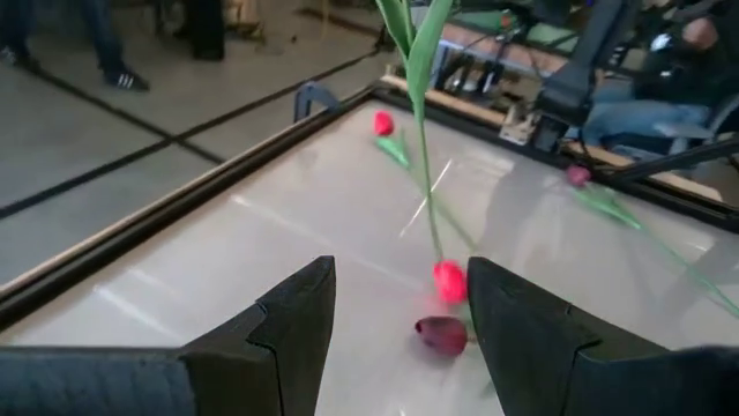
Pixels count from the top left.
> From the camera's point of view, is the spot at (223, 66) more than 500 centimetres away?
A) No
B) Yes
A)
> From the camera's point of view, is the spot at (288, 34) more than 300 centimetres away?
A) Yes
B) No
A)
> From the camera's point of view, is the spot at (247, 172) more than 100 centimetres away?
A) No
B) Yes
A)
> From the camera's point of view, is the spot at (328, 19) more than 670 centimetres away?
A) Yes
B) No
B)
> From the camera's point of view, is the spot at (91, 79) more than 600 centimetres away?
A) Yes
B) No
B)
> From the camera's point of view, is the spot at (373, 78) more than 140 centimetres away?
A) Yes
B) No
A)
